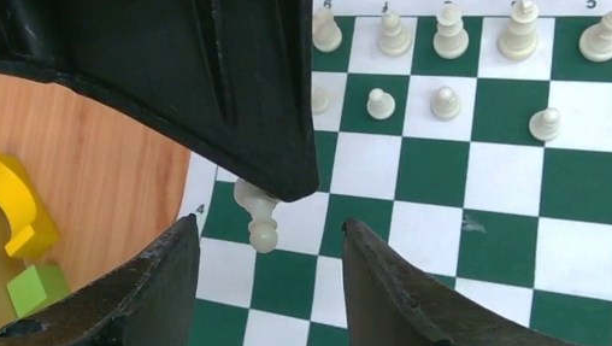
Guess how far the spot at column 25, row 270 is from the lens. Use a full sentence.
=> The spot at column 25, row 270 sits 323 millimetres from the camera.
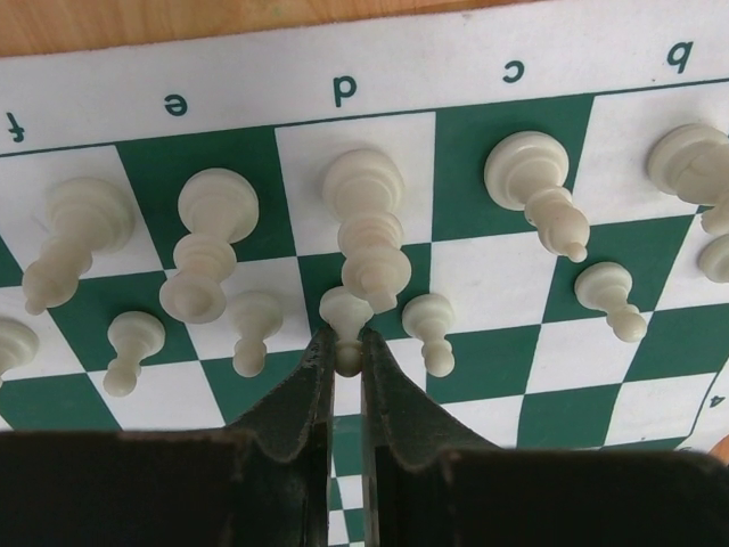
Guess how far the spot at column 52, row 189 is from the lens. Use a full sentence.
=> The spot at column 52, row 189 sits 116 millimetres from the camera.
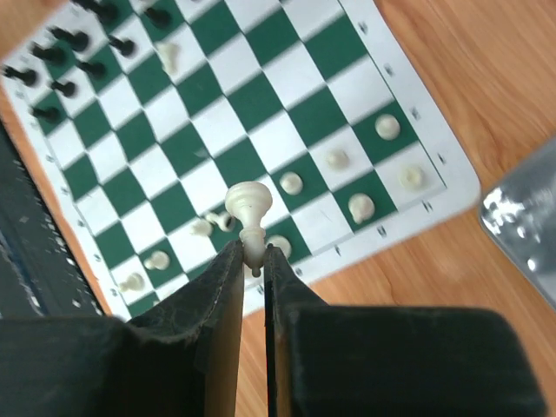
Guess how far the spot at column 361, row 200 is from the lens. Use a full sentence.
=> The spot at column 361, row 200 sits 281 millimetres from the camera.
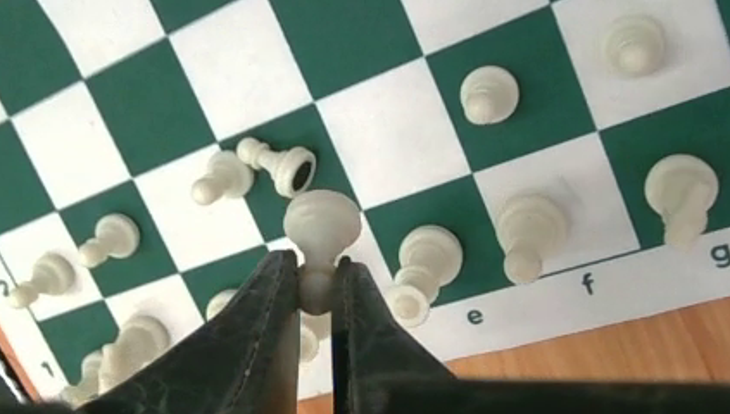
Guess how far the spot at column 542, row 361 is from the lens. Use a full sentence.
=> The spot at column 542, row 361 sits 235 millimetres from the camera.
